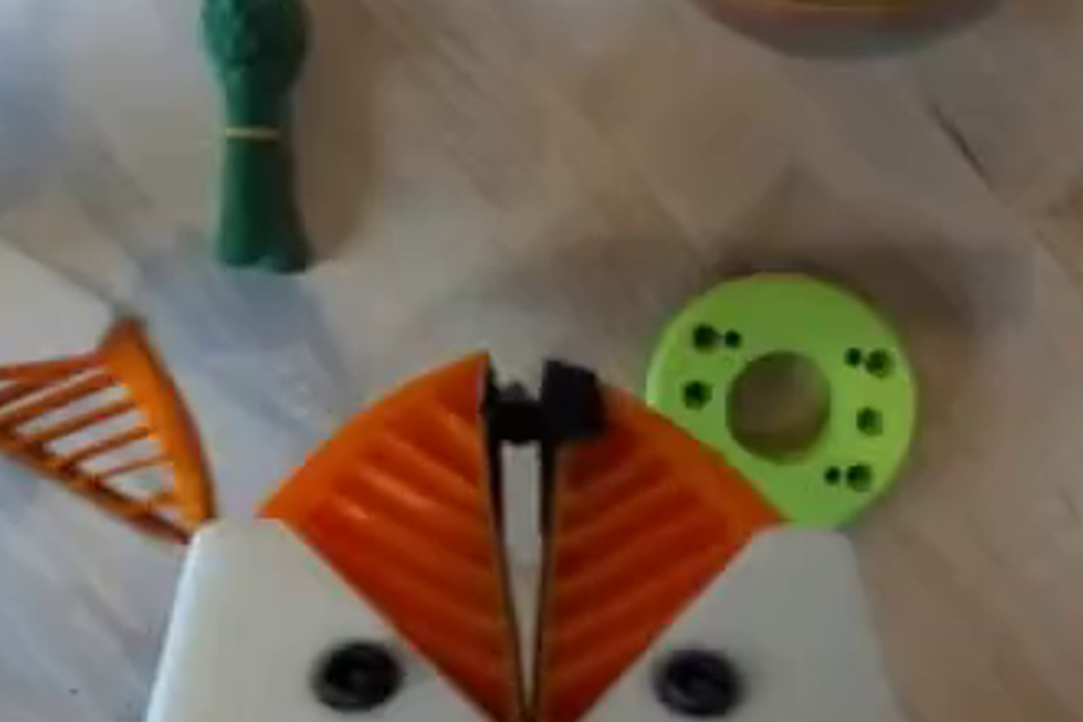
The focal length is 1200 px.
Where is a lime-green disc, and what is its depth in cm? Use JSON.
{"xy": [776, 336], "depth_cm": 41.0}
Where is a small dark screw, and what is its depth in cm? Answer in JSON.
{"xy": [697, 680], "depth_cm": 13.3}
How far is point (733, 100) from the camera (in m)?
0.427
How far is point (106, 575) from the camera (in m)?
0.443
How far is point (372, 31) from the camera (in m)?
0.429
